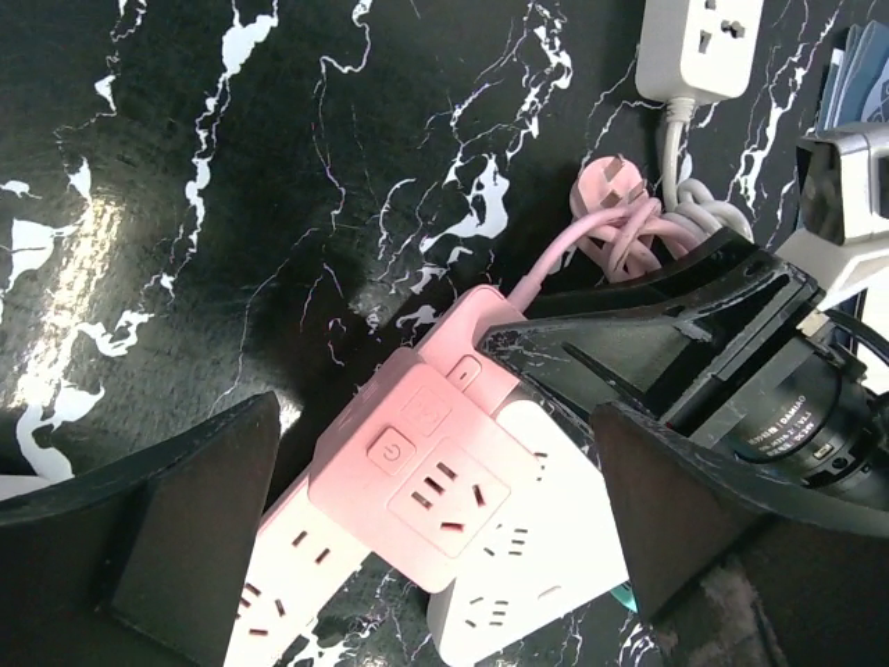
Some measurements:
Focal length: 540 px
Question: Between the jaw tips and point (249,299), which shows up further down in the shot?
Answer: the jaw tips

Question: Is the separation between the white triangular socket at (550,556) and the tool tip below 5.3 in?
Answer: no

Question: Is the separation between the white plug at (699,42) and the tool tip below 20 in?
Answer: yes

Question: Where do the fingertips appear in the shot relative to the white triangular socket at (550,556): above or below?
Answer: above

